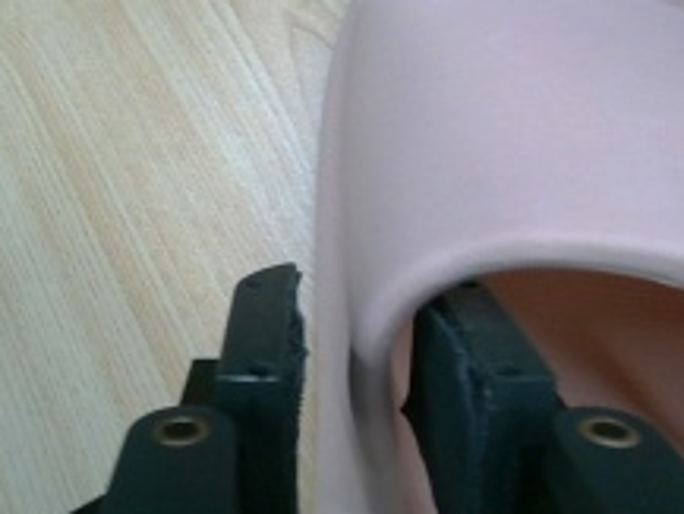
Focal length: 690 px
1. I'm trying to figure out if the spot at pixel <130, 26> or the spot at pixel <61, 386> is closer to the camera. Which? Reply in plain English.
Of the spot at pixel <130, 26> and the spot at pixel <61, 386>, the lower depth value goes to the spot at pixel <61, 386>.
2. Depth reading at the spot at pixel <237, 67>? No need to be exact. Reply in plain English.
From the viewpoint of this photo, the spot at pixel <237, 67> is 0.19 m away.
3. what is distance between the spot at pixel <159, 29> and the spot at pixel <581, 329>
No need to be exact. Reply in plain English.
The estimated distance from the spot at pixel <581, 329> to the spot at pixel <159, 29> is 0.14 m.
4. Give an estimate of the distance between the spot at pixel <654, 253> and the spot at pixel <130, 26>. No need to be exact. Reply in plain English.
The estimated distance from the spot at pixel <130, 26> to the spot at pixel <654, 253> is 0.16 m.
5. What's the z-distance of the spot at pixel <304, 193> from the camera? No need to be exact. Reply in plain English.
The image puts the spot at pixel <304, 193> at a depth of 0.18 m.
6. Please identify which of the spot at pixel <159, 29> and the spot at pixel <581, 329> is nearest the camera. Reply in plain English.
Of the spot at pixel <159, 29> and the spot at pixel <581, 329>, the shallower in depth is the spot at pixel <581, 329>.
